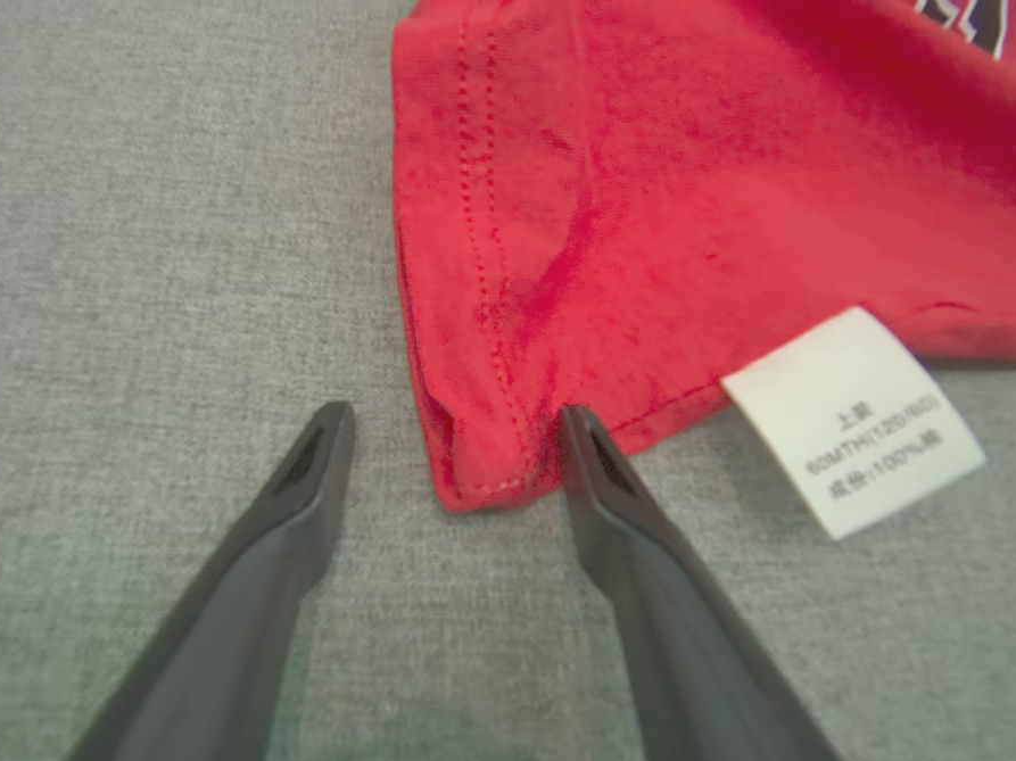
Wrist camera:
Q1. To drag the red cloth seen at (x=699, y=172) toward the centre of the photo, which way should it be pulled, left or right?
A1. Left.

Q2. Does the red cloth seen at (x=699, y=172) fall inside the left half of the frame?
A2. No.

